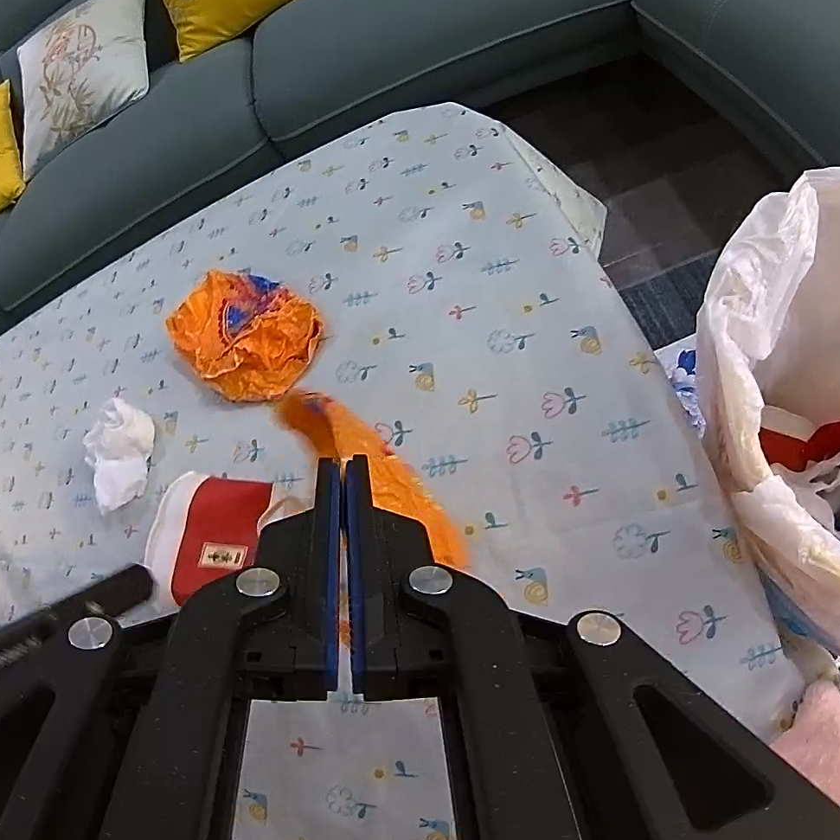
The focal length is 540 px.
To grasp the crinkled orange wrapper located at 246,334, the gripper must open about 3.4in.
